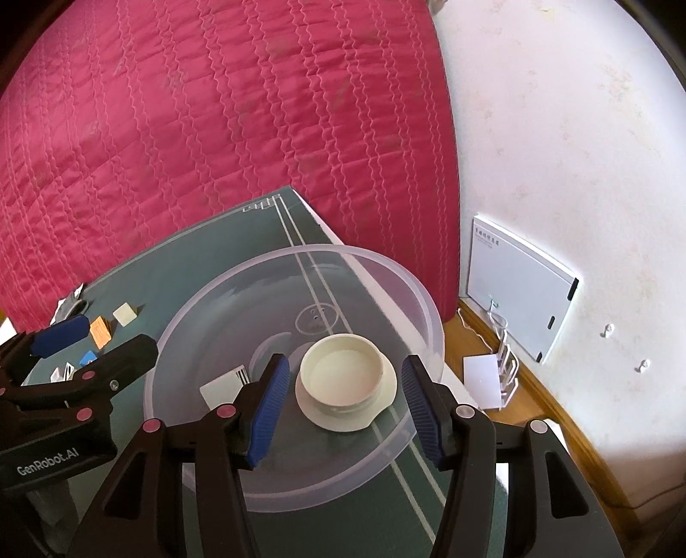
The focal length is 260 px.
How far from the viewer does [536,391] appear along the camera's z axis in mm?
654

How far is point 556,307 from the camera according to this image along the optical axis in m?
0.519

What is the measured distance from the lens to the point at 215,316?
234mm

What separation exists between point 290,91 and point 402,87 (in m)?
0.284

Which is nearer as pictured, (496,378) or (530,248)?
(530,248)

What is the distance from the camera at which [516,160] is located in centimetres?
50.1

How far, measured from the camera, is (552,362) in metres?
0.581

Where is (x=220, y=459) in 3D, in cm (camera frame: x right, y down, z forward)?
(-3.2, 4.3, 5.2)

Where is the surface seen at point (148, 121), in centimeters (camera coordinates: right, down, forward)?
(-42.5, -36.7, 36.8)

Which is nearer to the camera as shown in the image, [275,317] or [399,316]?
[399,316]

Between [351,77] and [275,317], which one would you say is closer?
[275,317]

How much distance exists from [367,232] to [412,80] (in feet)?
1.466

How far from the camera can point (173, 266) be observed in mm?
382

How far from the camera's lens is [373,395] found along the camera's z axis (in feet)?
0.449

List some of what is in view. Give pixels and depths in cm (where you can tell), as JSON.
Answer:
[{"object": "cream cup", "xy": [343, 378], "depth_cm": 14.8}, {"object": "clear bowl", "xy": [206, 309]}]

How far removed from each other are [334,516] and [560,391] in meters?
0.836

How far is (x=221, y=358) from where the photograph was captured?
206 mm

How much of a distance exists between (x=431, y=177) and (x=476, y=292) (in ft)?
1.453
